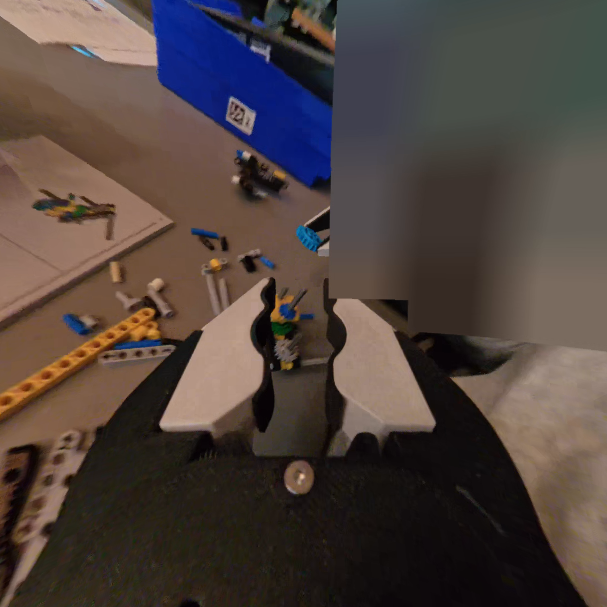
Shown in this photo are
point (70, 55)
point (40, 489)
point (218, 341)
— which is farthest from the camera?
point (70, 55)

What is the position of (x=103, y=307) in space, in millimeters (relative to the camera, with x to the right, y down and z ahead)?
(-131, 3, 166)

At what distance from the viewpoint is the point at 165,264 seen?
20.6 cm

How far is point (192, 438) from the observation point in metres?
0.060

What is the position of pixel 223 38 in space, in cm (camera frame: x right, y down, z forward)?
(-9.6, -31.8, 30.6)

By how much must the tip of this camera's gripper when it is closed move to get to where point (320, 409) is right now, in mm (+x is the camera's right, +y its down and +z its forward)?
(13, 97, 46)

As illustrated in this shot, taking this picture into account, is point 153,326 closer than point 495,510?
No

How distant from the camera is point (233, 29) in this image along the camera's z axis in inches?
13.25

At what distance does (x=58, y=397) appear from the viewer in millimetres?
132

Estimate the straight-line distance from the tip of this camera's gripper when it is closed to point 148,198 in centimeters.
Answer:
18.7

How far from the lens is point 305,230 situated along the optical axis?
0.167m

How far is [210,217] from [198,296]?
101mm

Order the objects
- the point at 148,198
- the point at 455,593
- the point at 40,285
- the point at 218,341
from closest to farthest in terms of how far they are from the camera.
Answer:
the point at 455,593, the point at 218,341, the point at 40,285, the point at 148,198

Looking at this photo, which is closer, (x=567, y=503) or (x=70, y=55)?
(x=567, y=503)

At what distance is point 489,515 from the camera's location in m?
0.048

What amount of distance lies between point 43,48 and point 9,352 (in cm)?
37.9

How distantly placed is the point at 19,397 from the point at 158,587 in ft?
0.456

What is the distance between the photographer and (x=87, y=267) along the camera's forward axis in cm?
17.2

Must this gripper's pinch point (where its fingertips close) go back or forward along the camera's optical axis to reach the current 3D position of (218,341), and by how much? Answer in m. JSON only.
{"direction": "back", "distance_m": 0.064}

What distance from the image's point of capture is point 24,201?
178 mm

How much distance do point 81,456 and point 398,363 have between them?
149mm

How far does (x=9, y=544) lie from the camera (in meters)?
0.098

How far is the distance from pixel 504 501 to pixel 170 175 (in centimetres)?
33.2

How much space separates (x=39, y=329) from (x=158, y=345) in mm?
61

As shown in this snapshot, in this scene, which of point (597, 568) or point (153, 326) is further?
point (153, 326)

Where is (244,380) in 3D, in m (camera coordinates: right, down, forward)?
(-0.017, 0.022, 0.074)

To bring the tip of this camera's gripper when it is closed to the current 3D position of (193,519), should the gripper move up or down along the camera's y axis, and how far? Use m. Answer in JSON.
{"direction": "down", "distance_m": 0.052}
